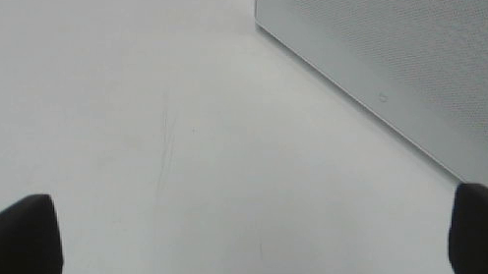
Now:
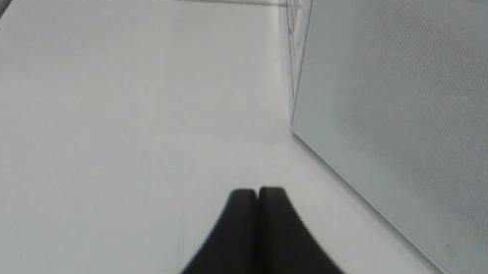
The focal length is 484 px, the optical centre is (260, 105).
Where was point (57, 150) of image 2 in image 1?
[52, 49]
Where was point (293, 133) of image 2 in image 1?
[258, 25]
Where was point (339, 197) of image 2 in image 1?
[297, 73]
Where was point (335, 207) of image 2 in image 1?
[294, 80]
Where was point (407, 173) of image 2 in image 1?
[347, 38]
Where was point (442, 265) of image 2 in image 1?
[379, 115]
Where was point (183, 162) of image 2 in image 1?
[163, 53]
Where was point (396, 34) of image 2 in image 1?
out of view
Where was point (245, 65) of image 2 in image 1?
out of view
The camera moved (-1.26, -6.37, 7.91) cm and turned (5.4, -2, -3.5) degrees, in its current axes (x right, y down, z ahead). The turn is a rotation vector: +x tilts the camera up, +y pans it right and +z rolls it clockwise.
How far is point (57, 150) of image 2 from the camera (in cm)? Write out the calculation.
Same point in image 1: (52, 49)
Lens distortion: small
Corrected for the turn = (52, 49) rotated by (-5.4, 2, 3.5) degrees = (76, 84)
Shift in y = 84 - 150 = -66 px
Pixels from centre = 84 - 105 = -21 px
Depth = (focal length · move down - pixels from centre · move ahead) / shift = (484 · (-6.37) - (-21) · 7.91) / (-66) = (-3083.08 - (-166.11)) / (-66) = -2916.97 / (-66) = 44.2 cm
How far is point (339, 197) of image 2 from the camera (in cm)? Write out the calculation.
Same point in image 1: (297, 73)
Lens distortion: small
Corrected for the turn = (297, 73) rotated by (-5.4, 2, 3.5) degrees = (314, 121)
Shift in y = 121 - 197 = -76 px
Pixels from centre = 121 - 105 = 16 px
Depth = (focal length · move down - pixels from centre · move ahead) / shift = (484 · (-6.37) - 16 · 7.91) / (-76) = (-3083.08 - 126.56) / (-76) = -3209.64 / (-76) = 42.2 cm
